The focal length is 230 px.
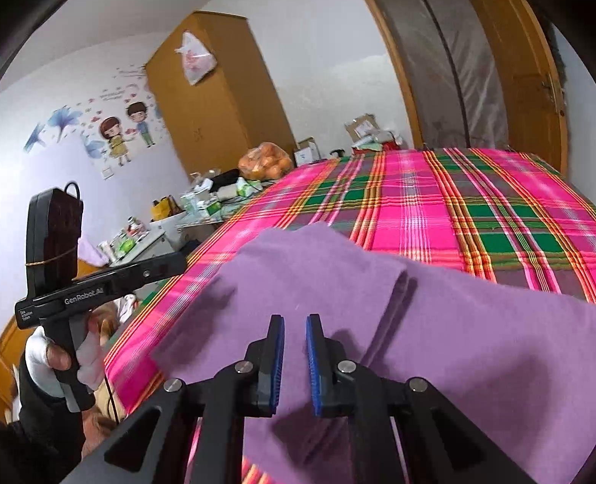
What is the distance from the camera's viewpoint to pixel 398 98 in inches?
50.20

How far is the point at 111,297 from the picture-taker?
0.391 feet

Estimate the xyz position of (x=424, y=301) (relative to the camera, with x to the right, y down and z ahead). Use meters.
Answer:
(0.094, 0.042, 0.149)

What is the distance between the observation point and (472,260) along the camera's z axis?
0.586ft

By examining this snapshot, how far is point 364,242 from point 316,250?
2.85 inches

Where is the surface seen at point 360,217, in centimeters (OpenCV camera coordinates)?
(8.7, -3.5, 31.9)

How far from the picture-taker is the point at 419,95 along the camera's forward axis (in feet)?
4.43

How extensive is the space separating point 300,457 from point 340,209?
333 mm

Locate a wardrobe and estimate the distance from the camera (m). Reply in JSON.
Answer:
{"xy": [215, 93], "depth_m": 1.253}

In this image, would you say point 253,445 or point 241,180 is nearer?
point 253,445

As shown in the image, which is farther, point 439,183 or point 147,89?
point 147,89

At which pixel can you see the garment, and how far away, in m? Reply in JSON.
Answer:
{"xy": [469, 335], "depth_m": 0.113}

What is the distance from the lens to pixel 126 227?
140.4 cm

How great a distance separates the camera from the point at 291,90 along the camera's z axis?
1597 mm

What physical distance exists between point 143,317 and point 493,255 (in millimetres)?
460

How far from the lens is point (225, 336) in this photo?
0.17m

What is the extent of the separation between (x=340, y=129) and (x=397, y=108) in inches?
18.88

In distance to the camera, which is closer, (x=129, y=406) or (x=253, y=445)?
(x=253, y=445)

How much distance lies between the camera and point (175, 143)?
1.69m
